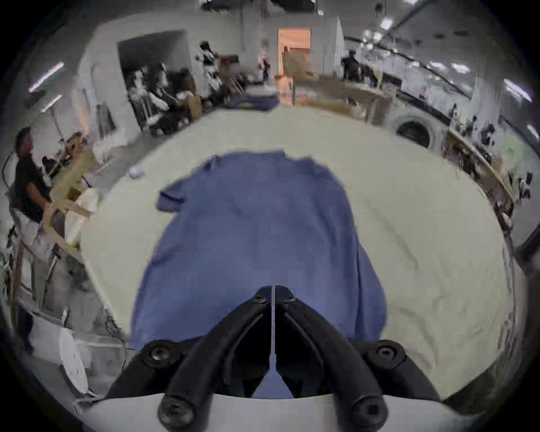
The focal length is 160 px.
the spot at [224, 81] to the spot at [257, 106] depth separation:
2.28 metres
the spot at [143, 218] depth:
0.27 metres
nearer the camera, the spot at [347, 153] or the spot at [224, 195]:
The spot at [224, 195]
